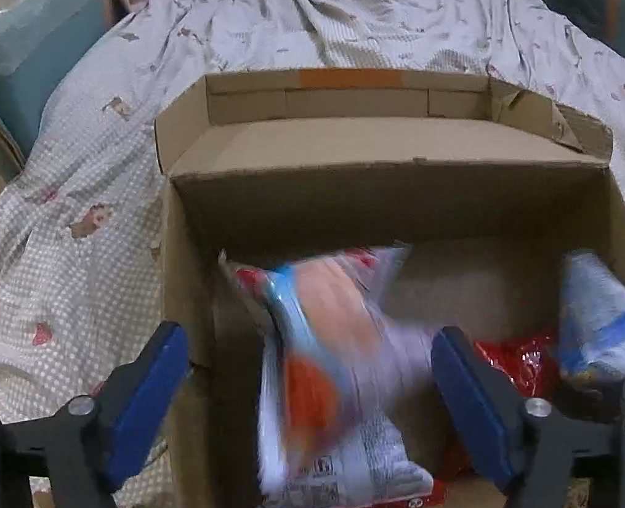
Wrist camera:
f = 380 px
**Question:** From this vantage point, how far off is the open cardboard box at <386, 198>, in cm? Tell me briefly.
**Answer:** Approximately 21 cm.

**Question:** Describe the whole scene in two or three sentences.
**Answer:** An open cardboard box sits on a pale, patterned cloth, with several shiny packets inside it. A blurry packet with orange, blue and white on it is near the middle, and red and blue-and-white packaging is at the right. Two gripper fingers with blue pads reach in from the lower left and lower right.

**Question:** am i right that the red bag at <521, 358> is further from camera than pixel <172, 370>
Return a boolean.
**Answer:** true

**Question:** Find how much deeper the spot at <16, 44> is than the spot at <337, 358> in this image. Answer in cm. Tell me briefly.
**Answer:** By about 11 cm.

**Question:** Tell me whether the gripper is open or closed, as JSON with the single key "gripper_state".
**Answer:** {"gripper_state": "open"}

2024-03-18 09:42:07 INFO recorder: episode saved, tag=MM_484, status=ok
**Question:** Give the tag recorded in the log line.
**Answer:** The tag in the log line is MM_484.

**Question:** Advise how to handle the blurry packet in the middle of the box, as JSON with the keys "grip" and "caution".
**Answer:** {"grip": "close gently on both sides of the packet", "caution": "avoid squeezing hard, as the soft packaging could burst or its contents could be crushed"}

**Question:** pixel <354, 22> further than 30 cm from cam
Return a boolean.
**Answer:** true

